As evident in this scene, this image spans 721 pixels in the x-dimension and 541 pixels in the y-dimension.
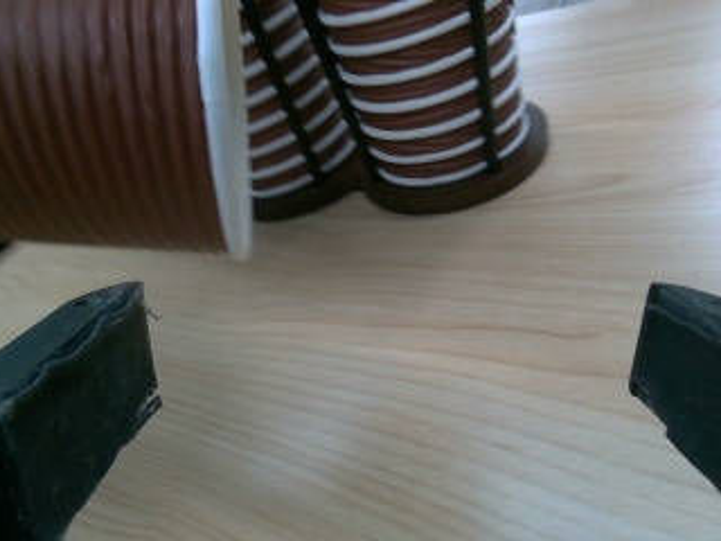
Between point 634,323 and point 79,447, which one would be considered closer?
point 79,447

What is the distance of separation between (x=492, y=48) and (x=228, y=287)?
177 mm

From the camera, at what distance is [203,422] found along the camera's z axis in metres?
0.20

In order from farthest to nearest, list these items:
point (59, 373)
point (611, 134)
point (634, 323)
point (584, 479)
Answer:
point (611, 134), point (634, 323), point (584, 479), point (59, 373)

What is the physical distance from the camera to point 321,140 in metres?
0.28

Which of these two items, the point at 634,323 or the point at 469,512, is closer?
the point at 469,512

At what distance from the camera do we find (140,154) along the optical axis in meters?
0.09

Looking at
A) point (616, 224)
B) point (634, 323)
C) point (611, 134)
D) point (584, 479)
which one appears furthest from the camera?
point (611, 134)

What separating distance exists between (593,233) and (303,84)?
160mm

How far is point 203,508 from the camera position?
17.0 centimetres

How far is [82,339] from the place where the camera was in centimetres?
6.6

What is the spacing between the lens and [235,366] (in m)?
0.22

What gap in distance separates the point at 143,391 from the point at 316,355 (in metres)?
0.13

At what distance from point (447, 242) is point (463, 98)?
0.07m

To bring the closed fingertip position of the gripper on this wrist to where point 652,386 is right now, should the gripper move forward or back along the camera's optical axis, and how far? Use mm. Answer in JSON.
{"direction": "back", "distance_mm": 27}

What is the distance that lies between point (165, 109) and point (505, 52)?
0.570ft

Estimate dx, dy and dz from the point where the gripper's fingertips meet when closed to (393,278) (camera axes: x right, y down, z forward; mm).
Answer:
(9, -5, 116)

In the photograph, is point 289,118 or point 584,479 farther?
point 289,118

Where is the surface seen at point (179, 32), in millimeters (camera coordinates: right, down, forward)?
(-32, -42, 84)

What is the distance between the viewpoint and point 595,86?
288 mm

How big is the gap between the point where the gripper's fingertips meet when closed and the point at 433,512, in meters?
0.07

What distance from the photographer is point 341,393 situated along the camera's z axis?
18.8 cm

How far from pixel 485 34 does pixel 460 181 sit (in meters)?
0.07

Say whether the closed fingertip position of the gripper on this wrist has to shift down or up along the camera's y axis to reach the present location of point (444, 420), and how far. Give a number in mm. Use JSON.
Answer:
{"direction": "down", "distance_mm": 42}

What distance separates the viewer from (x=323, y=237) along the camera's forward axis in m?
0.27

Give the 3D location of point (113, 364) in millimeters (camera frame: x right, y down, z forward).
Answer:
(-36, 14, 71)

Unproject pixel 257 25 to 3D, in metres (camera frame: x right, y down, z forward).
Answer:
(-0.049, -0.117, 0.231)
